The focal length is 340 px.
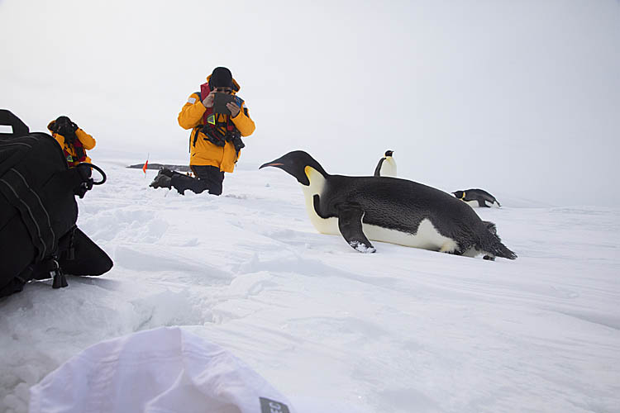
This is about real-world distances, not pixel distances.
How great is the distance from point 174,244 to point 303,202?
114 inches

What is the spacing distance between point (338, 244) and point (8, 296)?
63.3 inches

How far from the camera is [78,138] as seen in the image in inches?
220

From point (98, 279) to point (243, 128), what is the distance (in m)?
3.45

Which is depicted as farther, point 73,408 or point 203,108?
point 203,108

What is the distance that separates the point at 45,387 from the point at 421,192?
7.48 feet

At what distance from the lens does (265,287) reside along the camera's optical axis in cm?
119

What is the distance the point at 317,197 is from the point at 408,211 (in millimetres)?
710

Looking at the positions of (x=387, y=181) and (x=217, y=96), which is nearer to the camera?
(x=387, y=181)

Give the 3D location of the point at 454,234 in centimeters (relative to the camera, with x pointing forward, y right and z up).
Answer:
(225, 94, -19)

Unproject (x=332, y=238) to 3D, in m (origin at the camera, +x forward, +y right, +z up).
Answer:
(2.38, 0.16, -0.22)

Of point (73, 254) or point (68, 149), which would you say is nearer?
point (73, 254)

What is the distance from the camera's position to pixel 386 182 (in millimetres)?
2545

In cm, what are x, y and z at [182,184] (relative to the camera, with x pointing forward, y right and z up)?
(444, -165, 28)

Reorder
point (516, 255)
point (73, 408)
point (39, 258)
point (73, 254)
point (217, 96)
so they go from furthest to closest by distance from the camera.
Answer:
point (217, 96) > point (516, 255) > point (73, 254) > point (39, 258) > point (73, 408)

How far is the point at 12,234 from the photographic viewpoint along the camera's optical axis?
75 cm

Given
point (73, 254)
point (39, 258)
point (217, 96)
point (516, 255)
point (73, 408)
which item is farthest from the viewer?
point (217, 96)

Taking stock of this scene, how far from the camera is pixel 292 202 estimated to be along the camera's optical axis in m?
4.42

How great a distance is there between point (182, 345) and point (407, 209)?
199 cm

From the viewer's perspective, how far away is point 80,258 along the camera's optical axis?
109cm

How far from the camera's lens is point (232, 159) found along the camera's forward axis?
465 cm

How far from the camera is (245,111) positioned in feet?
14.7

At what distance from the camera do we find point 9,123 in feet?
3.18
